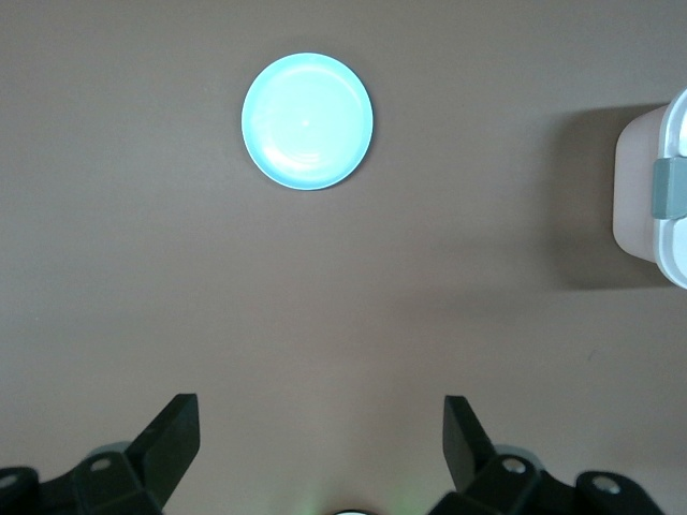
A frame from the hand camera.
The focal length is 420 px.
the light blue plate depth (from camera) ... 0.590 m
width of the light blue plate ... 0.185 m
